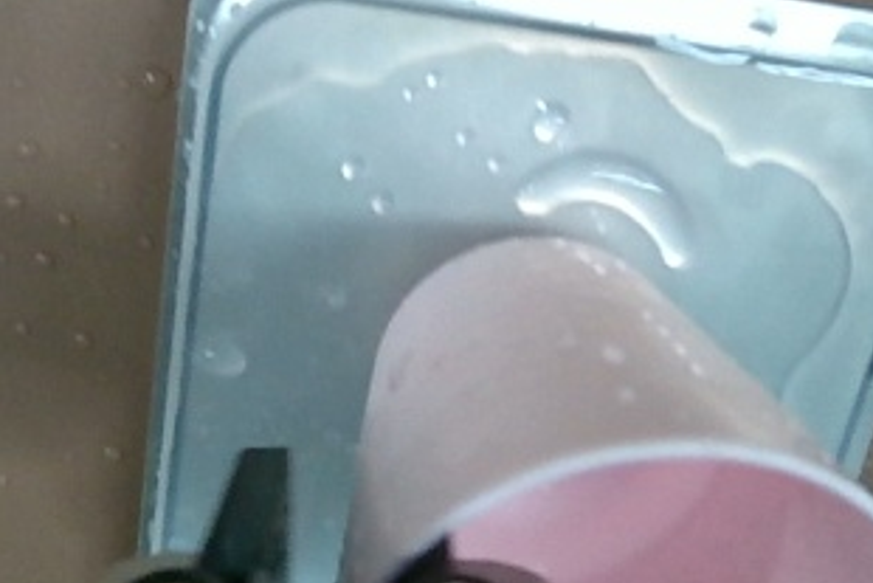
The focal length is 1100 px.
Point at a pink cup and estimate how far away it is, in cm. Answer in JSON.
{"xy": [559, 426], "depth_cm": 13.5}
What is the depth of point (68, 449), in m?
0.252
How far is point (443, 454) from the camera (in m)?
0.143
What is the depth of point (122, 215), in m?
0.235
